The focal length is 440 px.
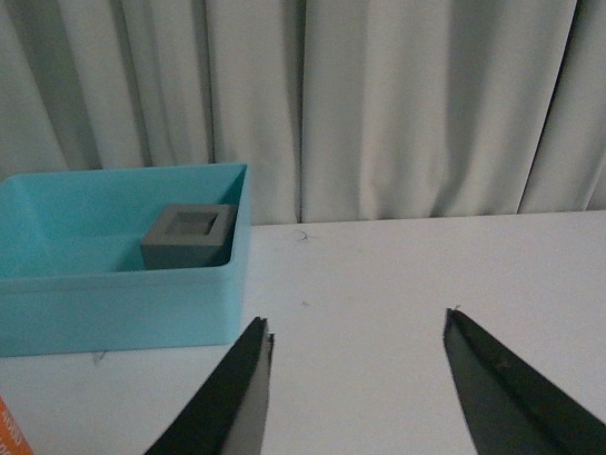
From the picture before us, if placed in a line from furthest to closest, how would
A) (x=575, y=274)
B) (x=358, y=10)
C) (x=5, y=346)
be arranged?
(x=575, y=274), (x=358, y=10), (x=5, y=346)

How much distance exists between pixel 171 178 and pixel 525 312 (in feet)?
1.48

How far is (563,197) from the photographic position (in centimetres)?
64.0

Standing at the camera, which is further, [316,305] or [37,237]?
[37,237]

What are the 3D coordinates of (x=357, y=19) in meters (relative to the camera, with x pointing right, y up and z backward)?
(0.060, 0.228, -0.481)

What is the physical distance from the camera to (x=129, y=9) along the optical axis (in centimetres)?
47.9

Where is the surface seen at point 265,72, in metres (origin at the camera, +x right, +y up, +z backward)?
(-0.045, 0.183, -0.523)

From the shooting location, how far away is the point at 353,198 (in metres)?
0.62

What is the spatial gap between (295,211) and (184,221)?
0.18 m

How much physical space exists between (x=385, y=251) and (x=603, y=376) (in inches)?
10.36

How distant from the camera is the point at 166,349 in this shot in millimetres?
441

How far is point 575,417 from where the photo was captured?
6.6cm

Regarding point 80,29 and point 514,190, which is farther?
point 514,190

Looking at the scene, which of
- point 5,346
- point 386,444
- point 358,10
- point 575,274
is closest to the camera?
point 386,444

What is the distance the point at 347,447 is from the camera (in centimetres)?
34.9

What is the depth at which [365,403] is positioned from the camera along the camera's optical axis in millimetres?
383

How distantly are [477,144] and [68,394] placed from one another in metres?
0.55

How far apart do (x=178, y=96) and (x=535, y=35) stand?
42.3 cm

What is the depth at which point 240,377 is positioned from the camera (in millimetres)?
78

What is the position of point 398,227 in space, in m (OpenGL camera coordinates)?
(0.135, 0.000, -0.626)

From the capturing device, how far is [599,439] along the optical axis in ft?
0.20

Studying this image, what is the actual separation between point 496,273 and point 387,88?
0.856 feet

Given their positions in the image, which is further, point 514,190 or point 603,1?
point 514,190
